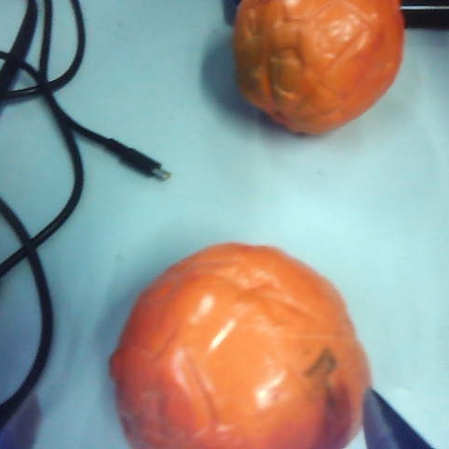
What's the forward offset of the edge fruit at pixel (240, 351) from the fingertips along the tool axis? It's 0.011 metres.
